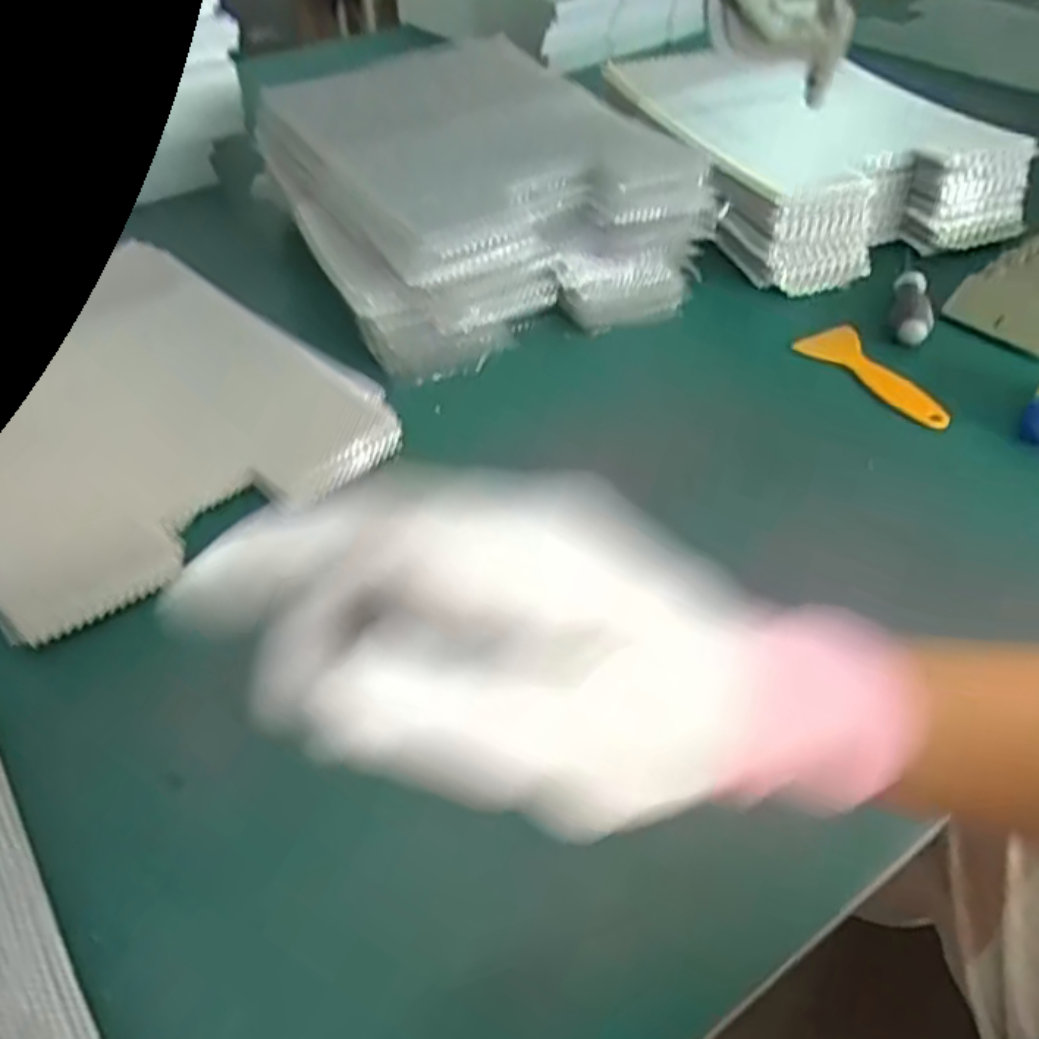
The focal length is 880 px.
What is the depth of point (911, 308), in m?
0.671
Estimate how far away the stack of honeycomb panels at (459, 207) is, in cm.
74.1
